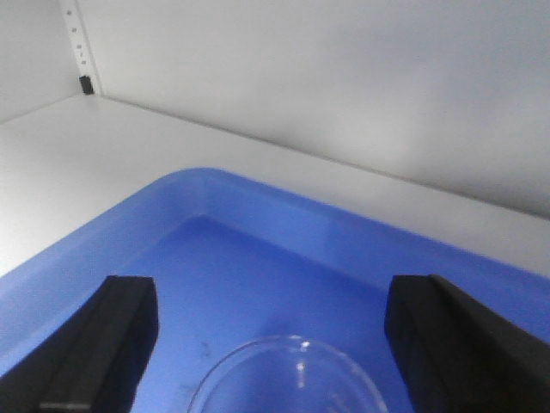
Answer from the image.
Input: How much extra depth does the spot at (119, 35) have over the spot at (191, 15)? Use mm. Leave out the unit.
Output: 73
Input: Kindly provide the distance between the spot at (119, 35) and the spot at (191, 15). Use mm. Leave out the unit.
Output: 120
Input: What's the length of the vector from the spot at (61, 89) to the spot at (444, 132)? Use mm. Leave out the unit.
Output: 456
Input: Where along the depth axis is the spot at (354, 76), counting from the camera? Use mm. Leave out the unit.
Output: 342
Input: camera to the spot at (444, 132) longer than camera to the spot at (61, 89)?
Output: Nope
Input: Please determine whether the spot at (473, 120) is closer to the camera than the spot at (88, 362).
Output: Nope
